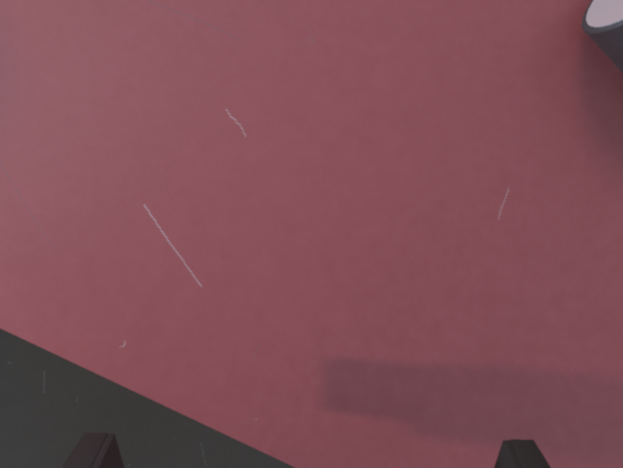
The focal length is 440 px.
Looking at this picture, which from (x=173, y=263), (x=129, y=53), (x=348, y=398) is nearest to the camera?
(x=129, y=53)

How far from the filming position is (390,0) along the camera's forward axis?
10.2 cm

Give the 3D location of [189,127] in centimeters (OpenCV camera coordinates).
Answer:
(-3.2, -2.8, 11.6)

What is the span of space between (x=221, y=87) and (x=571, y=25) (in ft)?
0.281

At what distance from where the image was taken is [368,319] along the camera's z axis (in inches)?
5.63

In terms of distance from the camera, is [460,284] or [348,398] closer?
[460,284]

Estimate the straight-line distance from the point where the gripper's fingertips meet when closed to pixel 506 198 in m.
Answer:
0.092

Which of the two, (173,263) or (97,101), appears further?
(173,263)

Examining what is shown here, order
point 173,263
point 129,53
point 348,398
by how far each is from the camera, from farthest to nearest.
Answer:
point 348,398
point 173,263
point 129,53

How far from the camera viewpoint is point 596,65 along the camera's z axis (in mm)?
107

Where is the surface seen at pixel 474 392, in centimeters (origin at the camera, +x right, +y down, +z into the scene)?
(5.9, 5.7, 15.7)

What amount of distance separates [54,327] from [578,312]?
0.566ft

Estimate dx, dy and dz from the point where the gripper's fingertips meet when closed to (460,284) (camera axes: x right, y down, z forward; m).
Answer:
(0.048, -0.047, 0.016)

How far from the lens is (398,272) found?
13.5 centimetres

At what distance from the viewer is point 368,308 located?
0.463 feet

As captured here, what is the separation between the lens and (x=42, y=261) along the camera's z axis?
135 millimetres

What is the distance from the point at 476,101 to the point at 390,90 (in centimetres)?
2.2

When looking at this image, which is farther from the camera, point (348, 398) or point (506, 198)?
point (348, 398)

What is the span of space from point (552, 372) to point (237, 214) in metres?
0.121

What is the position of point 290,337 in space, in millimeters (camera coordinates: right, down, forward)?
(-7, 35, 147)

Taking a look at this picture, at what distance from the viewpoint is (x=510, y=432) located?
6.54 inches

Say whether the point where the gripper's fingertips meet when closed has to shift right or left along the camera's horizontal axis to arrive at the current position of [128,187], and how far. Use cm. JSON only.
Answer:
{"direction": "left", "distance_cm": 5.1}

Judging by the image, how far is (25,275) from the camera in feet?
0.450

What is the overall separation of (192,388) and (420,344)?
0.271 feet

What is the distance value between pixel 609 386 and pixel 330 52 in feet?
0.489

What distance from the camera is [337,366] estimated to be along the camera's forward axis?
0.500 feet
